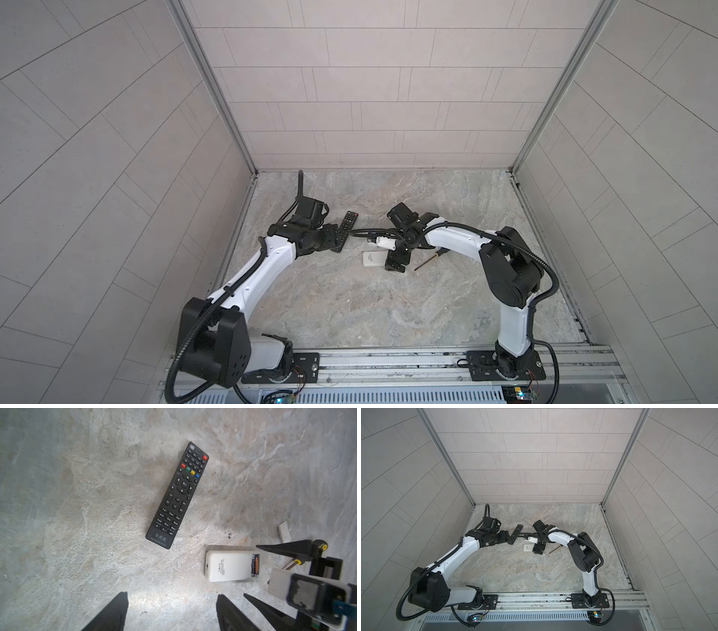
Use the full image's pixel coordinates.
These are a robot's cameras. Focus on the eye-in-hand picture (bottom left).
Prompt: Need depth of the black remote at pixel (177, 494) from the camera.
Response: Approx. 20.9 cm.

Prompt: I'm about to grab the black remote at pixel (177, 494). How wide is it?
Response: Approx. 4.5 cm.

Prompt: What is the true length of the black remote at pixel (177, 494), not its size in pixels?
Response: Approx. 17.4 cm.

